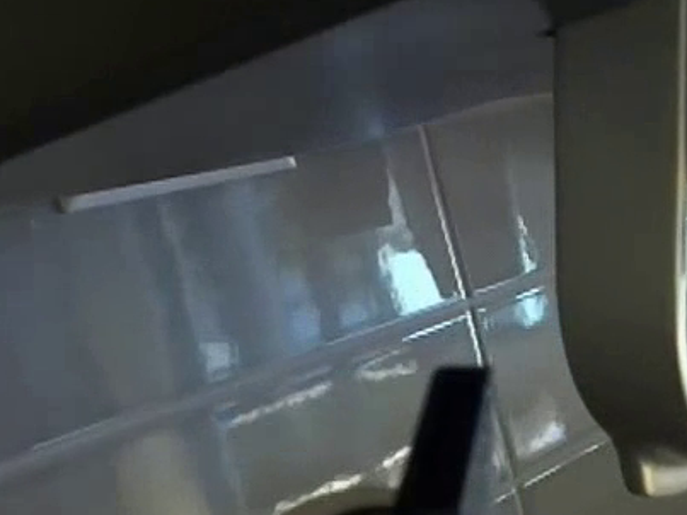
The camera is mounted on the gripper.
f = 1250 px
> What's the straight distance from the point at (650,452) over to the silver loop handle near (617,225)? [cm] Leave out the unit.
6.7
> Would you say the point at (379,398) or the point at (415,91) is farther from the camera?
point at (379,398)
> Based on this photo, what's the distance between the point at (237,382) and the point at (682,79)? [cm] Leave out the unit.
36.6
> Please report the distance between the lens and the silver loop handle near (617,225). [cm] Leave out the unit.
26.3
> How far off is the point at (684,48) from whoever took this picture? [cm] Leave out the unit.
24.5
> Between the point at (415,91) and the point at (684,48), how far is it? [cm] Leave out the unit.
9.4
> Identify the one closer to the camera: the point at (682,79) or the point at (203,243).
point at (682,79)
> Which is farther from the spot the photo was taken from, the point at (650,452) or the point at (237,382)?
point at (237,382)
